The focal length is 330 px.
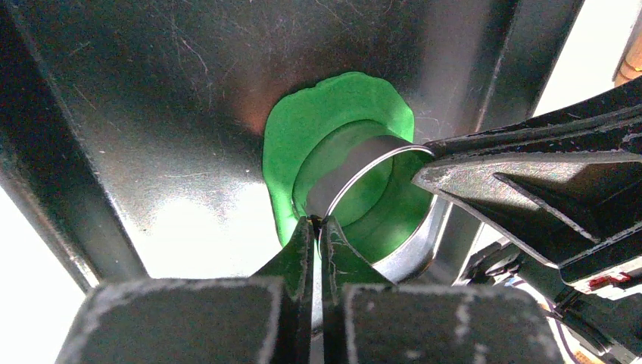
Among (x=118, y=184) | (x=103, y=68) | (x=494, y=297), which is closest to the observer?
(x=494, y=297)

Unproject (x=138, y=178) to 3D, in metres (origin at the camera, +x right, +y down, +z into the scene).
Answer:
(-0.065, -0.002, 0.114)

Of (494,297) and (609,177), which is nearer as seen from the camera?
(494,297)

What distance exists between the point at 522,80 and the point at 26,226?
0.250 meters

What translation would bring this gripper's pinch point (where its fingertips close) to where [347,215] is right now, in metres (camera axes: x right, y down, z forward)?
(0.016, 0.001, 0.034)

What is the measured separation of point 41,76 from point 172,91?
0.032 metres

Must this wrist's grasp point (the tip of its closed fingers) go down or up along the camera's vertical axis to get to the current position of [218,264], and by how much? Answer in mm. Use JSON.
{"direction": "down", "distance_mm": 22}

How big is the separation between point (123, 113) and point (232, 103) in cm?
3.4

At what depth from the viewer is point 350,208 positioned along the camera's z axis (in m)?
0.181

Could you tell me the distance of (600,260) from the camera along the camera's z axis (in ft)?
0.443

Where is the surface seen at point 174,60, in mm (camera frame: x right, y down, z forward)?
(-46, -38, 99)

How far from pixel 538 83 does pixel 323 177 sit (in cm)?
15.5

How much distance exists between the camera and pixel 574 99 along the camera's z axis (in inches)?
10.32

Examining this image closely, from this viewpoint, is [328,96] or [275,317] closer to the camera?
[275,317]

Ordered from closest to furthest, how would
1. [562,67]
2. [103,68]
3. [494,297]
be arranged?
[494,297]
[103,68]
[562,67]

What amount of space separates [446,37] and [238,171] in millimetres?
113

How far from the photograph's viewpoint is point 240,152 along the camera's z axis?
0.424 ft

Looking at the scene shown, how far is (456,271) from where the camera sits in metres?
0.287

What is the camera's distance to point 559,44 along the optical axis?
18.6cm

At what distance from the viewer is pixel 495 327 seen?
3.2cm

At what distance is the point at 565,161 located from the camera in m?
0.127

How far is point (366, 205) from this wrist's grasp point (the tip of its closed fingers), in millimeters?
46

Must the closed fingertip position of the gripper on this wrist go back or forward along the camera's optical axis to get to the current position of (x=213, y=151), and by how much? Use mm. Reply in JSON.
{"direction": "back", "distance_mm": 26}

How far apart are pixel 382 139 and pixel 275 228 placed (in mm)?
70

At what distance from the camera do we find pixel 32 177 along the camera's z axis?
9.7cm

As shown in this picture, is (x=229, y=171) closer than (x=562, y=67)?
Yes

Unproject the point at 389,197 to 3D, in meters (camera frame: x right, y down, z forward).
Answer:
(0.038, 0.008, 0.185)
